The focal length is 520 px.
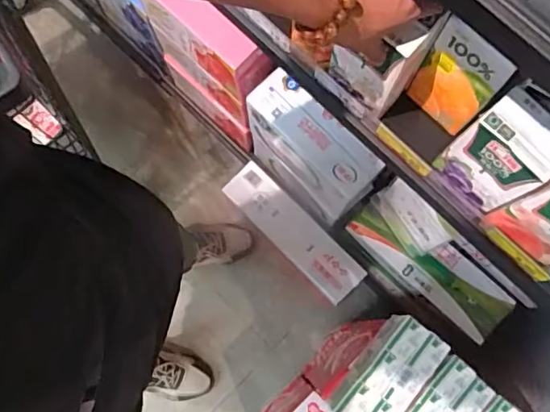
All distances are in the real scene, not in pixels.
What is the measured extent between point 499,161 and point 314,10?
0.861ft

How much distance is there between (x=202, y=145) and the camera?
1405 mm

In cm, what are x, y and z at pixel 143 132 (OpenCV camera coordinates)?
(-36.3, -20.1, 143.4)

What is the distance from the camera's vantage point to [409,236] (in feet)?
3.358

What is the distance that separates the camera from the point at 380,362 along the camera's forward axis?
31.41 inches

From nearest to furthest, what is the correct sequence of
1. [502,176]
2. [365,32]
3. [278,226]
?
[365,32]
[502,176]
[278,226]

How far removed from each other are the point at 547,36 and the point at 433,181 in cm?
33.1

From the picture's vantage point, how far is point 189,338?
4.285ft

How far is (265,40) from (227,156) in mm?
646

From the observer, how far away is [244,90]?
949 millimetres

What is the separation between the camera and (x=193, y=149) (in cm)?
141.3

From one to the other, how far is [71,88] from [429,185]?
1.135 m

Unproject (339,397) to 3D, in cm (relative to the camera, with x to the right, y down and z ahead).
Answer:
(10.0, 29.7, 80.2)

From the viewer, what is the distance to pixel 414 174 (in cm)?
71.3

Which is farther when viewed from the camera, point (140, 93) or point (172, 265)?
point (140, 93)

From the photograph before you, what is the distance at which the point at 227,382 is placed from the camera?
4.235 feet

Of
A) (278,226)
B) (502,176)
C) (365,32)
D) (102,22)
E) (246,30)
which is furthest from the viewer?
(102,22)

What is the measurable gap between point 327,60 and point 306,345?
0.790 m

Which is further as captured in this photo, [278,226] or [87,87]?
[87,87]

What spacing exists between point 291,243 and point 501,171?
0.607 metres

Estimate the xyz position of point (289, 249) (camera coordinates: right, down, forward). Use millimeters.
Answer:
(31, 95, 1134)

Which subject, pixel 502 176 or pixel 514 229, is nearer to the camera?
pixel 502 176

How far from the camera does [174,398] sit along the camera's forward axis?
1.241m
